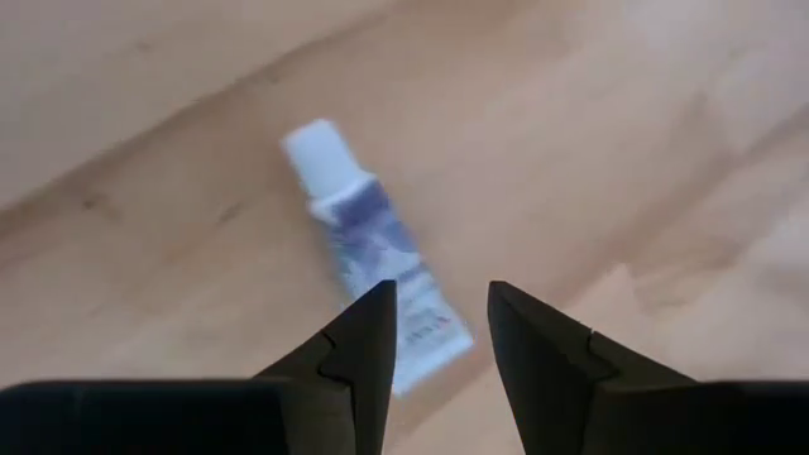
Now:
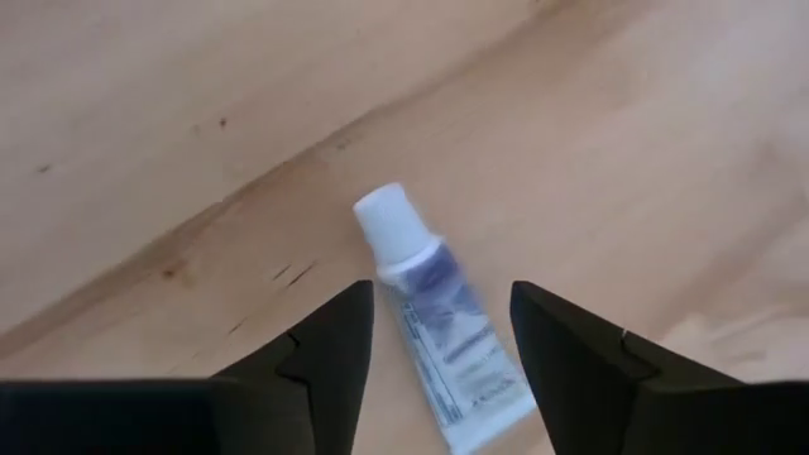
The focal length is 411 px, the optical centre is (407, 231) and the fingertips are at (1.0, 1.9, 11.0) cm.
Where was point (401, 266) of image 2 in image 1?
[328, 200]
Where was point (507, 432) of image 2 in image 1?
[444, 369]
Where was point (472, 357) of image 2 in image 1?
[405, 293]
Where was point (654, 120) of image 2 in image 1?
[587, 73]
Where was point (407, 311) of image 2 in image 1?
[336, 245]
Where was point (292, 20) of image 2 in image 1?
out of view
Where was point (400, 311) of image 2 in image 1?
[329, 246]
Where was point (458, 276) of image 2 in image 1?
[388, 213]
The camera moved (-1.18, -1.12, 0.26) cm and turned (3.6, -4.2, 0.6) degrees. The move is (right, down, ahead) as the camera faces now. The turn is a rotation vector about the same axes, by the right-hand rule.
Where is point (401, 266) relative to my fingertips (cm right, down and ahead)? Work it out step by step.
Same point in image 1: (328, 200)
Lens distortion: small
With the camera's turn undone = (328, 200) rotated by (-3.6, 4.2, -0.6) degrees = (359, 227)
Shift in x = 359 − 401 = -42 px
Pixels from centre = 359 − 407 = -48 px
Depth = (focal length × move right − pixels from centre × move ahead) / shift = (411 × (-1.18) − (-48) × 0.26) / (-42) = (-484.98 − (-12.48)) / (-42) = -472.5 / (-42) = 11.2 cm
Right of the camera = (x − centre x) × depth / focal length = (401 − 407) × 11.2 / 411 = -0.2 cm
Down from the camera = (y − centre y) × depth / focal length = (266 − 231) × 11.2 / 411 = 1.0 cm
Offset = (right, down, depth) − fingertips = (-0.2, 1.0, 11.2) − (1.0, 1.9, 11.0) = (-1.2, -0.9, 0.2) cm
Between the fingers? maybe
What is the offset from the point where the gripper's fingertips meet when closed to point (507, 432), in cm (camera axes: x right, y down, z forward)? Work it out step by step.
Same point in image 1: (444, 369)
Lens distortion: small
With the camera's turn undone = (444, 369) rotated by (-3.6, 4.2, -0.6) degrees = (478, 399)
Shift in y = 399 − 432 = -33 px
Pixels from centre = 399 − 231 = 168 px
Depth = (focal length × move down − pixels from centre × move ahead) / shift = (411 × (-1.12) − 168 × 0.26) / (-33) = (-460.32 − 43.68) / (-33) = -504 / (-33) = 15.3 cm
Right of the camera = (x − centre x) × depth / focal length = (507 − 407) × 15.3 / 411 = 3.7 cm
Down from the camera = (y − centre y) × depth / focal length = (432 − 231) × 15.3 / 411 = 7.5 cm
Offset = (right, down, depth) − fingertips = (3.7, 7.5, 15.3) − (1.0, 1.9, 11.0) = (2.7, 5.6, 4.3) cm
Between the fingers? no
